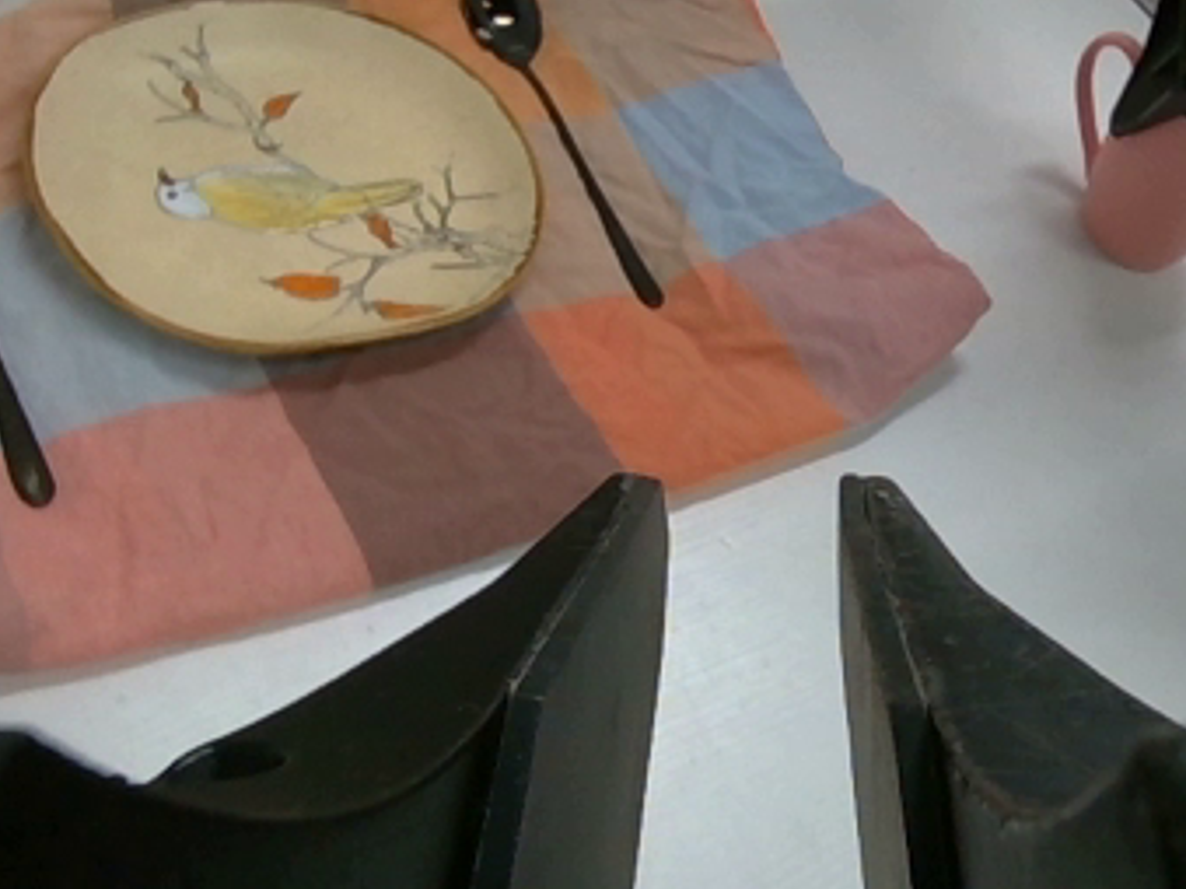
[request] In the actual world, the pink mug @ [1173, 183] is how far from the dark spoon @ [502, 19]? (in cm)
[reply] About 34.0 centimeters
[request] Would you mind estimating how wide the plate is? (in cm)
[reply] About 19.3 centimeters
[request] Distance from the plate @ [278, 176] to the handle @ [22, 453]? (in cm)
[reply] About 15.9 centimeters
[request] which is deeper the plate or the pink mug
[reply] The pink mug
